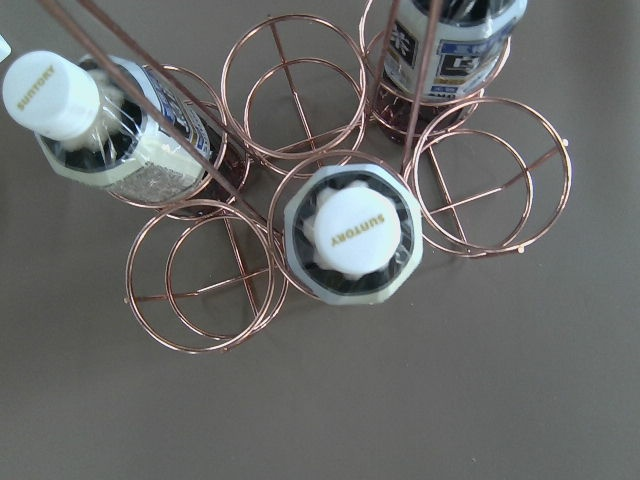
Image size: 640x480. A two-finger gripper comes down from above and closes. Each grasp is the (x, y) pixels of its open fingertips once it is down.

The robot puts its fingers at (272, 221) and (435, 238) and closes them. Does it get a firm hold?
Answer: Yes

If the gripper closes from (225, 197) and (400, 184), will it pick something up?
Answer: No

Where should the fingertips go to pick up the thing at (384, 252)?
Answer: [[263, 236], [441, 233]]

